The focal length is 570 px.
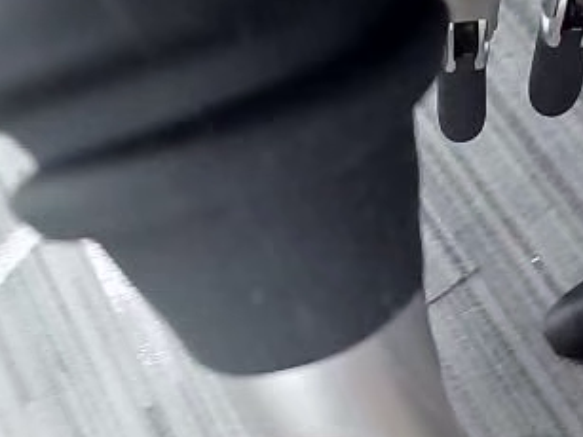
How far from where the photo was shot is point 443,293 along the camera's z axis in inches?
23.95

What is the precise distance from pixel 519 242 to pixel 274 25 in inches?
23.01

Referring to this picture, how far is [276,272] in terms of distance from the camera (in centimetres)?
8.8

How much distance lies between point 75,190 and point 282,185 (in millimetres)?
33

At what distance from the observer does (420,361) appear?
10.8 cm

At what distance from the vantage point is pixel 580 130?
0.57m

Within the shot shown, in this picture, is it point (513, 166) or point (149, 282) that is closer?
point (149, 282)

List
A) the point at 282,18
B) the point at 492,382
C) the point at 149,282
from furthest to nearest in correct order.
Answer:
the point at 492,382 > the point at 149,282 > the point at 282,18

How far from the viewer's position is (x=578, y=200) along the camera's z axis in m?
0.56

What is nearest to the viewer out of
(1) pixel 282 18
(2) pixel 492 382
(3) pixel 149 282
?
(1) pixel 282 18

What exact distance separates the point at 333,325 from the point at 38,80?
0.199 feet

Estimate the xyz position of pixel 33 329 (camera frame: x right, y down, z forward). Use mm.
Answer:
(-396, 177, 948)

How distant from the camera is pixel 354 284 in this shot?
0.09 m

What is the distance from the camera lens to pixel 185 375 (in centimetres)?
77.4

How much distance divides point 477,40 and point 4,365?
3.287 ft

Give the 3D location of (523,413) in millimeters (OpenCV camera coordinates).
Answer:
(233, 195, 533)

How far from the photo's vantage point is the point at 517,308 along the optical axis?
562 millimetres

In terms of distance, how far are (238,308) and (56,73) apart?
0.05 m

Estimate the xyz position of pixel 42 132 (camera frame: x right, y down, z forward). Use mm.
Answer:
(-20, -7, 52)

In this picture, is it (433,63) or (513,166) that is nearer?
(433,63)

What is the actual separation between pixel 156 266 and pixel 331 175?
0.136 feet

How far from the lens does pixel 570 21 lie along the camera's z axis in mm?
154

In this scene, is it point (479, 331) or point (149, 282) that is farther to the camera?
point (479, 331)
